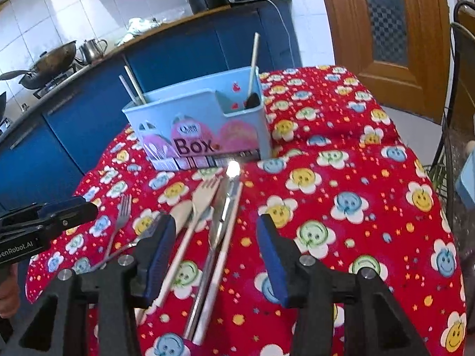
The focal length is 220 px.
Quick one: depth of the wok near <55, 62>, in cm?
Looks like 64.0 centimeters.
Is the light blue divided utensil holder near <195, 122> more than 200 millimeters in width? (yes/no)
no
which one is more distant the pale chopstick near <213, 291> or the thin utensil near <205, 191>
The thin utensil.
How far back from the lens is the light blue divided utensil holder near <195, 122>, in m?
0.260 meters from the camera.
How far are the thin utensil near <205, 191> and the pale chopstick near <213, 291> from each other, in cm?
roughly 12.1 centimeters
